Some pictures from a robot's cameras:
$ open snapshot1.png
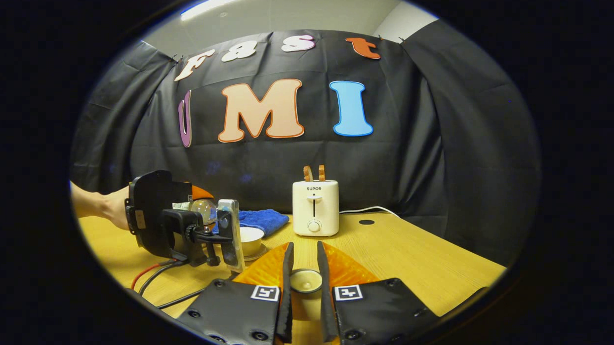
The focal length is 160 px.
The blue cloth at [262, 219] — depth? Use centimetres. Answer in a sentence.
In camera coordinates, the blue cloth at [262, 219] has a depth of 44.5 cm.
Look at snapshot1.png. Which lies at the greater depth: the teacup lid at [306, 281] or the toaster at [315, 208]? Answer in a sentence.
Looking at the teacup lid at [306, 281] and the toaster at [315, 208], the one further back is the toaster.
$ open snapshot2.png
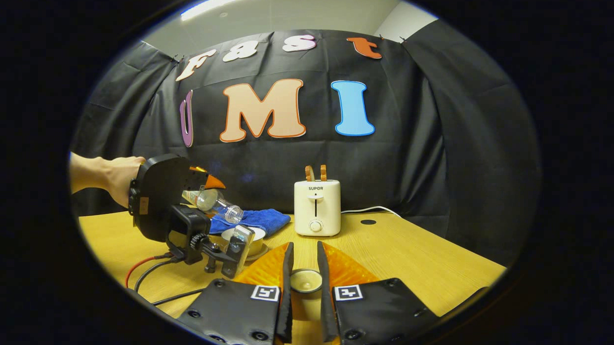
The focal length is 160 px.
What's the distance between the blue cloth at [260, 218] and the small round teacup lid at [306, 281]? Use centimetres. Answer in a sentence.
The distance from the blue cloth at [260, 218] to the small round teacup lid at [306, 281] is 39.2 cm.
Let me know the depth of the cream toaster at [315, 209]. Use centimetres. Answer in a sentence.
Measured from the camera, the cream toaster at [315, 209] is 39.7 cm away.
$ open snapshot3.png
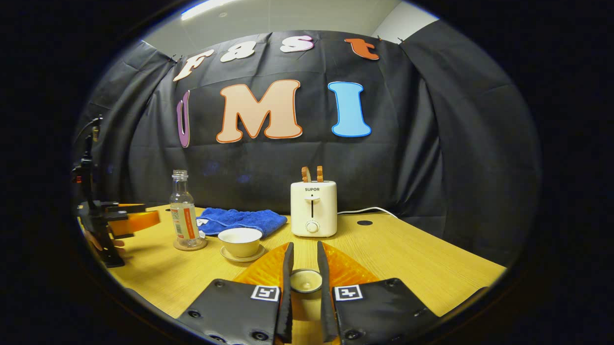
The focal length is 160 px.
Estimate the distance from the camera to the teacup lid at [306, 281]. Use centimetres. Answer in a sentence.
From the look of it, the teacup lid at [306, 281] is 9.3 cm from the camera.
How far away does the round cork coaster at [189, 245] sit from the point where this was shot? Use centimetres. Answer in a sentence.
The picture puts the round cork coaster at [189, 245] at a depth of 25.5 cm.
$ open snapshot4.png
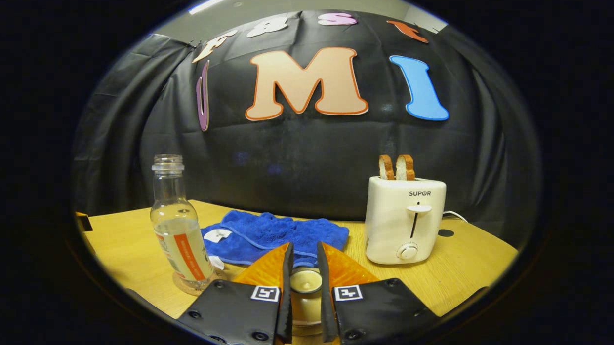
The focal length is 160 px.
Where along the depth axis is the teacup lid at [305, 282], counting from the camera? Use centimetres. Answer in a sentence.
From the lens, the teacup lid at [305, 282] is about 9.3 cm away.
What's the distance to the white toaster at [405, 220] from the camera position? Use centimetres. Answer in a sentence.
The white toaster at [405, 220] lies at roughly 19.6 cm from the camera.
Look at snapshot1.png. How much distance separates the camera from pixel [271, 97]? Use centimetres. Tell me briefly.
From the lens, pixel [271, 97] is about 60.8 cm away.
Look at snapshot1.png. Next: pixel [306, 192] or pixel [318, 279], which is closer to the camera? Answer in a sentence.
Between pixel [306, 192] and pixel [318, 279], the one closer to the camera is pixel [318, 279].
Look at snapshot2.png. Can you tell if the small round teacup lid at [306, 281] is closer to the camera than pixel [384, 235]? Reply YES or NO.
YES
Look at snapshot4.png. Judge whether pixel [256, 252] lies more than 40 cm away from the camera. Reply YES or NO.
NO
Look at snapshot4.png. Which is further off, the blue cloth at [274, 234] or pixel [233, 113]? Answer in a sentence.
When the blue cloth at [274, 234] and pixel [233, 113] are compared by camera distance, the farther is pixel [233, 113].
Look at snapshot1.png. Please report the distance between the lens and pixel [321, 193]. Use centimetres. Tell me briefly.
The z-distance from the camera to pixel [321, 193] is 39.6 cm.
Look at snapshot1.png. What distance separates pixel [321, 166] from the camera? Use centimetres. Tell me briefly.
Pixel [321, 166] appears at a camera distance of 51.0 cm.
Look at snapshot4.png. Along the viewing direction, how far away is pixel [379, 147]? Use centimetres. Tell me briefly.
The z-distance from the camera to pixel [379, 147] is 41.1 cm.
